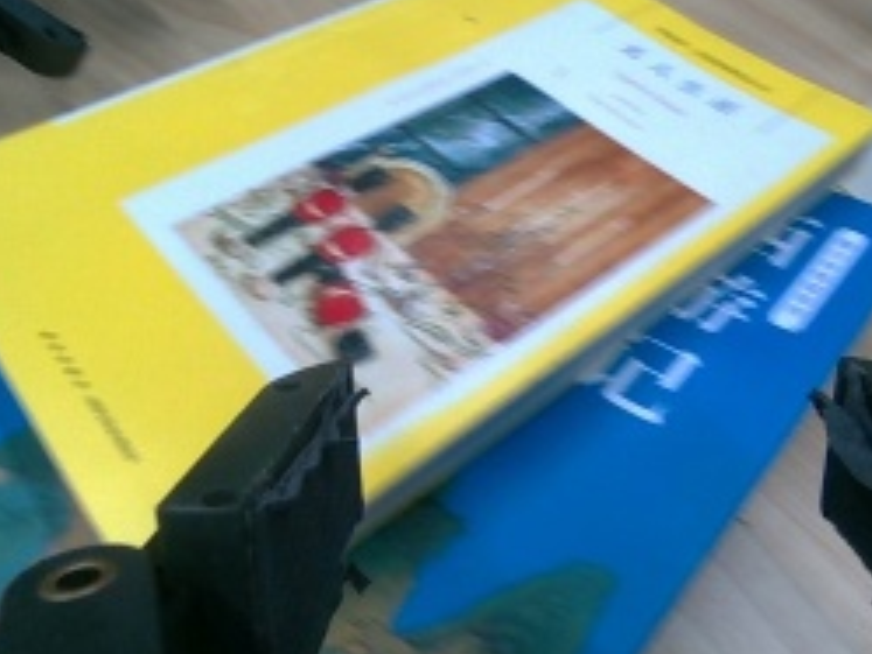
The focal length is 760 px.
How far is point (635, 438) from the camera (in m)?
0.169
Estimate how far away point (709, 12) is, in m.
0.347
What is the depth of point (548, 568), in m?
0.150
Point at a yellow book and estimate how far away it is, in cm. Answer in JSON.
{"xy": [428, 190], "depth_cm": 19.4}
